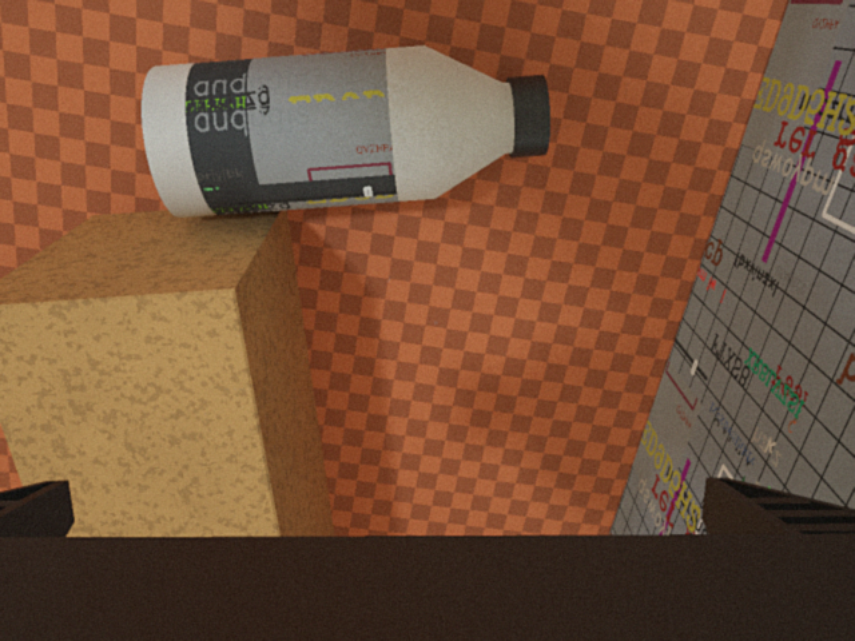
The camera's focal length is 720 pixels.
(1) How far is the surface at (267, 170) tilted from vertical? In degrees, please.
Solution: 75 deg
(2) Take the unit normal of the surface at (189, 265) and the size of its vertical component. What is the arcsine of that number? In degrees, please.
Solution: 0 deg
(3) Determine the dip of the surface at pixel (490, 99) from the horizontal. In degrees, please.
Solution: 44 deg
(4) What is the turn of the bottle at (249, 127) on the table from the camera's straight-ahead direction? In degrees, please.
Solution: 90 deg
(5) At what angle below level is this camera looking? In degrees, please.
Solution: 66 deg
